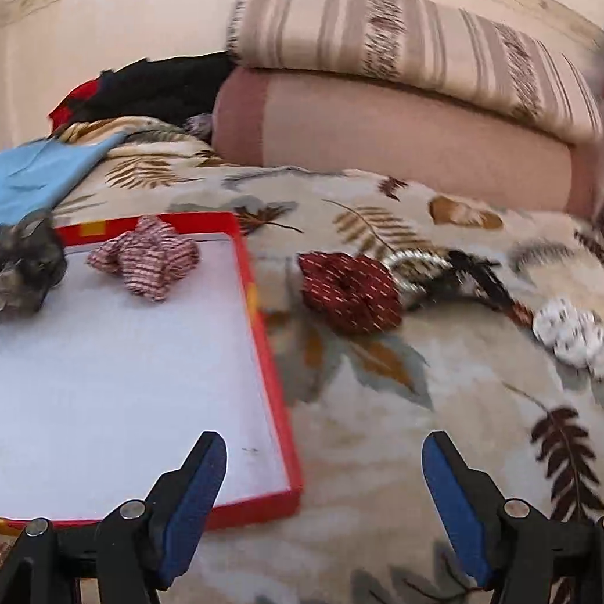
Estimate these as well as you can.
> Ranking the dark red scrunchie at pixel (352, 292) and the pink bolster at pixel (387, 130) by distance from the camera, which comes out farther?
The pink bolster is farther.
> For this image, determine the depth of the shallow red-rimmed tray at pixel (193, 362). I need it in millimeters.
Somewhere near 197 millimeters.
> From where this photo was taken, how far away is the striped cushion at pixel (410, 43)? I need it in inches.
16.7 inches, roughly.
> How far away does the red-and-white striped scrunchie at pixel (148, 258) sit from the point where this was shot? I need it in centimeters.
Close to 21.8 centimeters.
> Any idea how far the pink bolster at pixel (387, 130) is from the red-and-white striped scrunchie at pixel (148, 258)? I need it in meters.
It comes to 0.497 meters.
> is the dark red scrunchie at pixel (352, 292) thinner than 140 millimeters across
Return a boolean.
True
